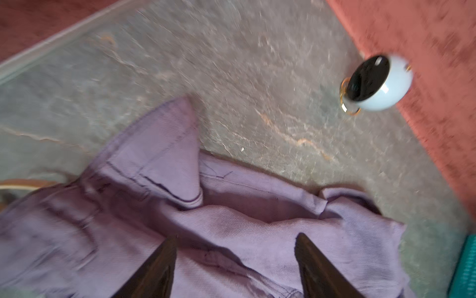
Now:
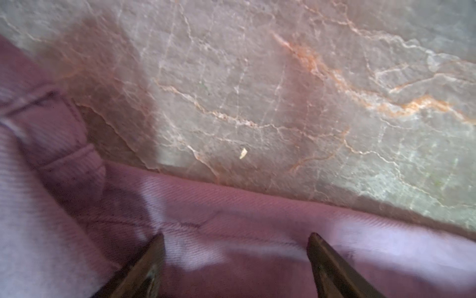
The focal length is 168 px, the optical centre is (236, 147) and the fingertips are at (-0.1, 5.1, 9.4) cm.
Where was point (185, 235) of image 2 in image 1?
[217, 180]
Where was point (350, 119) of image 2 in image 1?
[279, 142]
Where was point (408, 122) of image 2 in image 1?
[299, 146]
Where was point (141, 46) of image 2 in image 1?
[210, 105]
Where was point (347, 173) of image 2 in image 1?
[278, 162]
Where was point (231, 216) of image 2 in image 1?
[235, 175]
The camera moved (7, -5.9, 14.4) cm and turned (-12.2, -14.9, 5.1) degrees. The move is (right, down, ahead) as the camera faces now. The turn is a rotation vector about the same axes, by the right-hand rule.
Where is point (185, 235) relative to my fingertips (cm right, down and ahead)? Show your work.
Match in image 1: (217, 180)
Lens distortion: small
Corrected for the turn = (217, 180) rotated by (12.2, 14.9, -5.1) degrees = (262, 143)
Disparity in y = 143 - 235 = -92 px
Pixels from centre = 143 - 147 = -4 px
Depth = (focal length * move down - pixels from centre * move ahead) / disparity = (168 * (-5.9) - (-4) * 14.4) / (-92) = (-991.2 - (-57.6)) / (-92) = -933.6 / (-92) = 10.1 cm
Right of the camera ≈ -3.1 cm
Down from the camera ≈ 4.9 cm
From the fingertips = (right, down, depth) - fingertips = (-3.1, 4.9, 10.1) - (-0.1, 5.1, 9.4) = (-3.0, -0.2, 0.7) cm
Between the fingers? maybe
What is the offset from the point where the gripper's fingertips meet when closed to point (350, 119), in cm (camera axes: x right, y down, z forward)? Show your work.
Match in image 1: (279, 142)
Lens distortion: small
Corrected for the turn = (279, 142) rotated by (12.2, 14.9, -5.1) degrees = (330, 96)
Disparity in y = 96 - 119 = -23 px
Pixels from centre = 96 - 147 = -51 px
Depth = (focal length * move down - pixels from centre * move ahead) / disparity = (168 * (-5.9) - (-51) * 14.4) / (-23) = (-991.2 - (-734.4)) / (-23) = -256.8 / (-23) = 11.2 cm
Right of the camera = (x - centre x) * depth / focal length = (350 - 236) * 11.2 / 168 = 7.6 cm
Down from the camera = (y - centre y) * depth / focal length = (119 - 147) * 11.2 / 168 = -1.9 cm
From the fingertips = (right, down, depth) - fingertips = (7.6, -1.9, 11.2) - (-0.1, 5.1, 9.4) = (7.7, -7.0, 1.8) cm
Between the fingers? no
